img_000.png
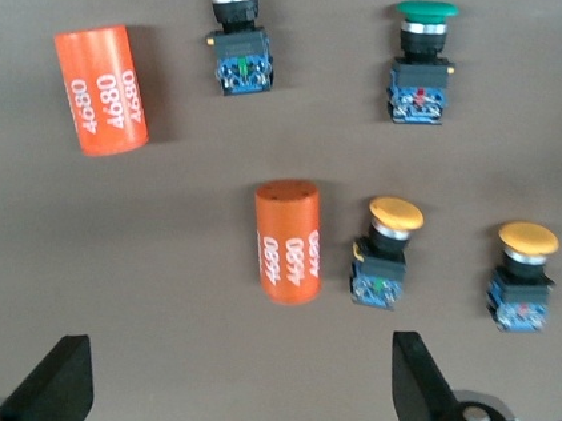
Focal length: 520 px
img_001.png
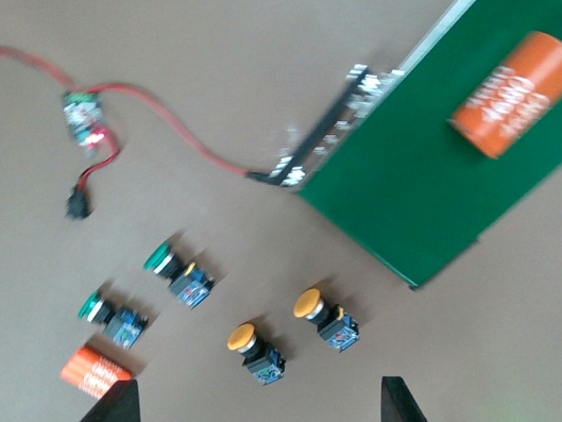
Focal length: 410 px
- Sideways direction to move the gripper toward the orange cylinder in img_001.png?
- Right
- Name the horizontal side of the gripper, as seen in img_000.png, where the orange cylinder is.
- Left
